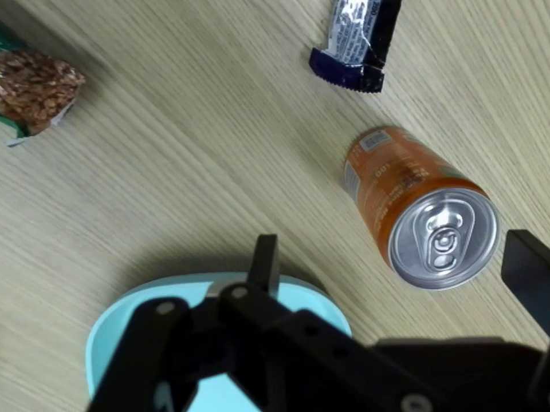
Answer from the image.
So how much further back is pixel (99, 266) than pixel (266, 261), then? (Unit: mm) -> About 167 mm.
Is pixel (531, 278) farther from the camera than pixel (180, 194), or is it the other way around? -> Pixel (180, 194).
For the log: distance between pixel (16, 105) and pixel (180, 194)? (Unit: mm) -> About 99 mm.
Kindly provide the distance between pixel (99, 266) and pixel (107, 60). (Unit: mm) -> About 139 mm.
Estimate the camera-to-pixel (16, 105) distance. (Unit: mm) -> About 231 mm.
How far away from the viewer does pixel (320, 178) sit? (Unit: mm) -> About 280 mm.
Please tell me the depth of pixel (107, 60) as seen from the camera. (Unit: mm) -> About 245 mm.
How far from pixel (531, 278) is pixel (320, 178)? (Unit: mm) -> About 164 mm.
